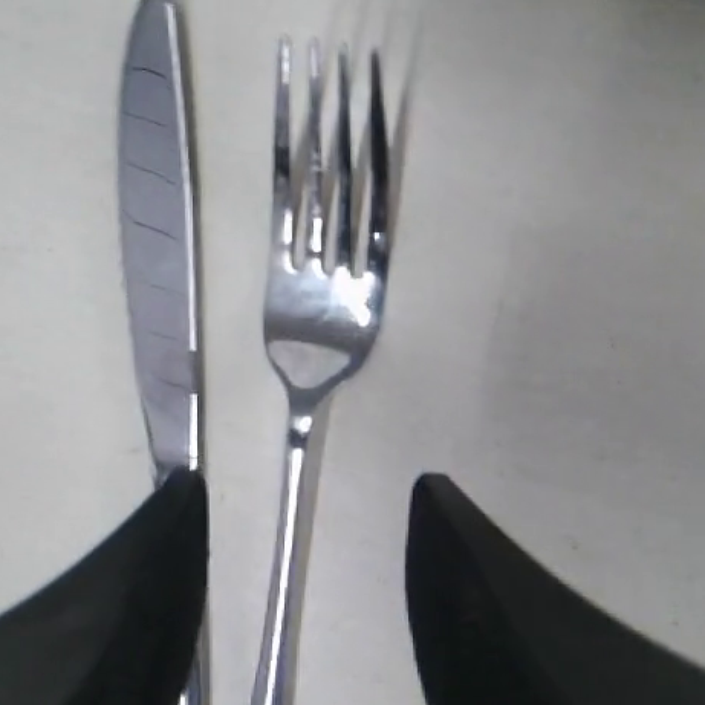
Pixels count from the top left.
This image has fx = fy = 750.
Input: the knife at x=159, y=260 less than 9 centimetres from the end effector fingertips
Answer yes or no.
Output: Yes
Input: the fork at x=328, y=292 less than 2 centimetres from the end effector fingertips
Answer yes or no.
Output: No
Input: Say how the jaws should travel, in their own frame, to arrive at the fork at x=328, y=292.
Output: Right by 0.7 centimetres / up by 2.7 centimetres / forward by 5.0 centimetres
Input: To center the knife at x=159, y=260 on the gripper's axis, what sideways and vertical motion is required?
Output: Left by 2.9 centimetres / up by 3.1 centimetres
